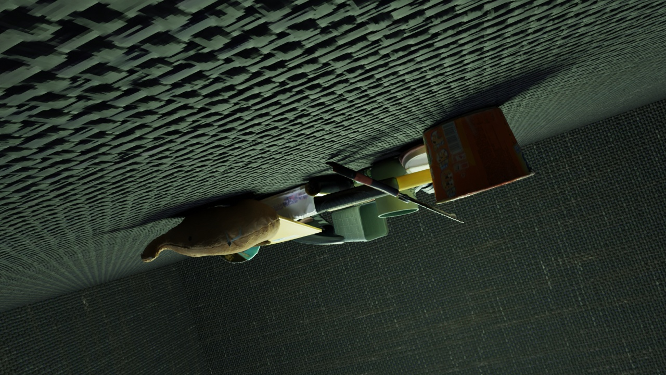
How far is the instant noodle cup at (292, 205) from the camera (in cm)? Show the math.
Opposite edges: (261, 201), (317, 213)
Real size across the view ≈ 12.1 cm
Apparent size = √((317 − 261)² + (213 − 201)²) = 57 px
Focal length ≈ 480 px
Distance from the camera = focal length × real size ÷ apparent size = 480 × 12.1 ÷ 57 = 101.9 cm
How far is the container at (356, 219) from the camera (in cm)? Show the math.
Opposite edges: (334, 231), (386, 219)
Real size across the view ≈ 13.3 cm
Apparent size = √((386 − 334)² + (231 − 219)²) = 53 px
Distance from the camera = focal length × real size ÷ apparent size = 480 × 13.3 ÷ 53 = 120.5 cm
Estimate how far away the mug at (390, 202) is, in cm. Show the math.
Opposite edges: (385, 160), (399, 216)
Real size across the view ≈ 11.8 cm
Apparent size = √((399 − 385)² + (216 − 160)²) = 58 px
Distance from the camera = focal length × real size ÷ apparent size = 480 × 11.8 ÷ 58 = 97.7 cm
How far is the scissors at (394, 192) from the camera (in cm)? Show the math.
Opposite edges: (326, 163), (463, 222)
Real size across the view ≈ 22.8 cm
Apparent size = √((463 − 326)² + (222 − 163)²) = 149 px
Distance from the camera = focal length × real size ÷ apparent size = 480 × 22.8 ÷ 149 = 73.4 cm
